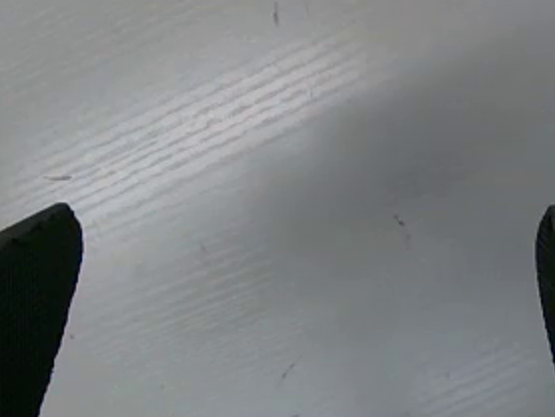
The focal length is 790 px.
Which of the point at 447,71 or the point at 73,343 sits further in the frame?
the point at 73,343

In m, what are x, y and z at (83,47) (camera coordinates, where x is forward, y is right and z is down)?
(0.338, -0.083, -0.069)

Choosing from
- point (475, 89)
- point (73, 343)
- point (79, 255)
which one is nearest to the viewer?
point (79, 255)

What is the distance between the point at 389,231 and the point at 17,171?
16.2cm

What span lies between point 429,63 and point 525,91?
43 millimetres

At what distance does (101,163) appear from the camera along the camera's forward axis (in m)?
0.34

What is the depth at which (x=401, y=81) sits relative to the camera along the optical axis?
1.079 feet

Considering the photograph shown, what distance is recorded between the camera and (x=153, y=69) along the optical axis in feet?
1.10

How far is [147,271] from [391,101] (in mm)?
127

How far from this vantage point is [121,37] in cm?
33.6

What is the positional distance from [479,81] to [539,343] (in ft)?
0.38

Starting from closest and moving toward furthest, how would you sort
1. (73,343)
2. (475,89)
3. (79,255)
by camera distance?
1. (79,255)
2. (475,89)
3. (73,343)

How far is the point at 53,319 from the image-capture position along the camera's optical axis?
5.54 inches

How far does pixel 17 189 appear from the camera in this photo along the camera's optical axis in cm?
34.7

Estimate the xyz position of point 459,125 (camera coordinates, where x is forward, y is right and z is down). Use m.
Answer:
(0.329, 0.078, -0.035)

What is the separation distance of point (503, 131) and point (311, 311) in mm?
113

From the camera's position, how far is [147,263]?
0.35 meters

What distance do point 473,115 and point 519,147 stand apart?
0.02m

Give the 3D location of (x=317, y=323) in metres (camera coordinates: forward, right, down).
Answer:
(0.344, 0.018, 0.049)

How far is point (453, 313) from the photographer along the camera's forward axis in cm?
33.9

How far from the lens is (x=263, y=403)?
35.0 cm

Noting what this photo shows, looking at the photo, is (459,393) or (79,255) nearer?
(79,255)
